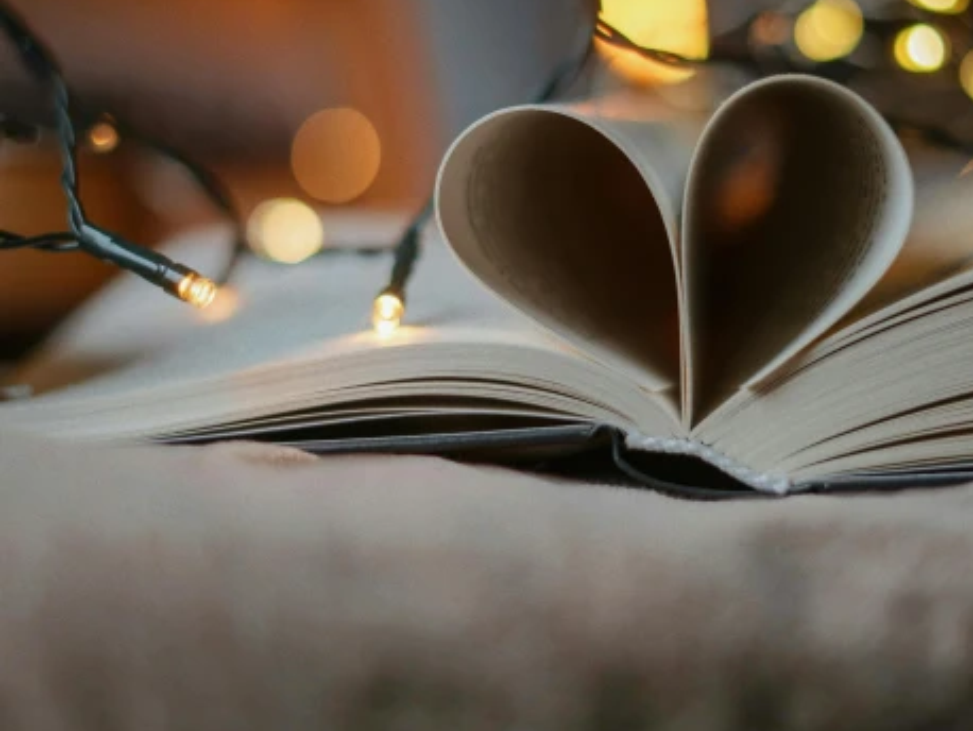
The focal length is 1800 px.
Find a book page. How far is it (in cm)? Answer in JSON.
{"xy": [787, 228], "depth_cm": 40.0}
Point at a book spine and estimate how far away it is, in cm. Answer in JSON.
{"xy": [712, 460], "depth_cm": 34.5}
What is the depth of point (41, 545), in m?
0.303
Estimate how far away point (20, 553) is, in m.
0.301
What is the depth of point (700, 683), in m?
0.289
